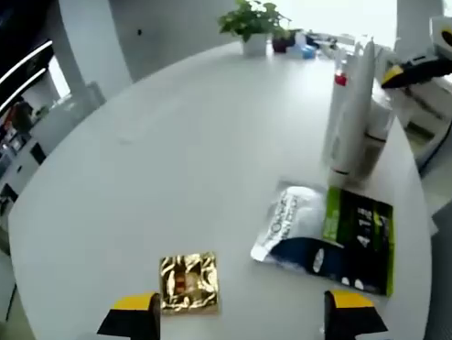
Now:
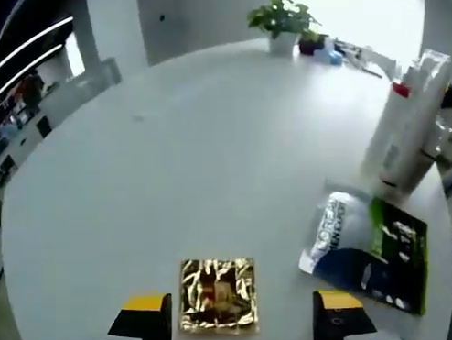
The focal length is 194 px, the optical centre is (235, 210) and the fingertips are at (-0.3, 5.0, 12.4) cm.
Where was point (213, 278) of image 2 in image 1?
[184, 270]
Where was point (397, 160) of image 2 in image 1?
[341, 150]
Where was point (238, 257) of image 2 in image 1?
[203, 251]
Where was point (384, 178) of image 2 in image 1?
[336, 168]
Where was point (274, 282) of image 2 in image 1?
[233, 270]
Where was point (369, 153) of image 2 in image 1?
[324, 145]
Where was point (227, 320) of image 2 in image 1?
[195, 302]
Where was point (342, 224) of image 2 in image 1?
[294, 215]
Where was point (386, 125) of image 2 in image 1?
[332, 116]
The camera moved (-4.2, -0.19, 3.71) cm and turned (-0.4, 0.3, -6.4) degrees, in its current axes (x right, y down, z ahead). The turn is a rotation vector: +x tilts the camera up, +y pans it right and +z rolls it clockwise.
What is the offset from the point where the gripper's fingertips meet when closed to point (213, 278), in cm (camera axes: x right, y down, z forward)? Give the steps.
Match in image 1: (184, 270)
Lens distortion: too large to triangulate
Depth by eye ≈ 15.2 cm
Right of the camera ≈ -1.8 cm
Down from the camera ≈ 5.5 cm
From the fingertips = (right, down, depth) − fingertips = (-1.8, 5.5, 15.2) − (-0.3, 5.0, 12.4) = (-1.5, 0.5, 2.8) cm
Would the fingertips close on that exact spot? no
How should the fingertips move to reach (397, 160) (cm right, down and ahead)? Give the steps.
Match in image 1: (341, 150)
Lens distortion: too large to triangulate
Depth by eye ≈ 13.6 cm
Right of the camera ≈ 16.0 cm
Down from the camera ≈ -4.9 cm
From the fingertips = (right, down, depth) − fingertips = (16.0, -4.9, 13.6) − (-0.3, 5.0, 12.4) = (16.3, -9.9, 1.2) cm
Would the fingertips close on that exact spot? no
